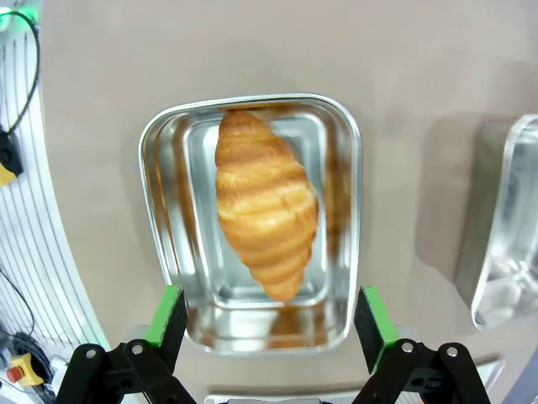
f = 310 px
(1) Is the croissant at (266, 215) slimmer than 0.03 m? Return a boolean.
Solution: false
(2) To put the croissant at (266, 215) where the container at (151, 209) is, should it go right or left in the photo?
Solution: left
